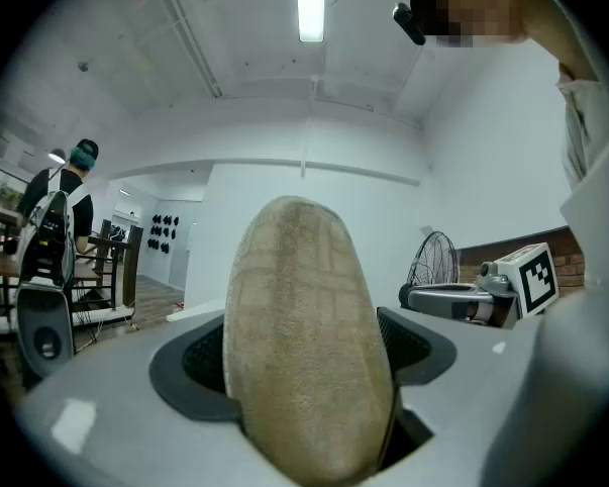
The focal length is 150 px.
From this vantage point, how far off is the spot at x=420, y=147?
(A) 137cm
(B) 205cm
(A)
What distance is there between the spot at x=173, y=242 and the spot at x=342, y=214?
(A) 438cm
(B) 937cm
(A)
Distance of the spot at x=173, y=242 from the lens?
(A) 338cm
(B) 205cm
(A)
Find the distance between the spot at x=349, y=132 and the camera.
(A) 647cm
(B) 141cm
(C) 302cm
(B)
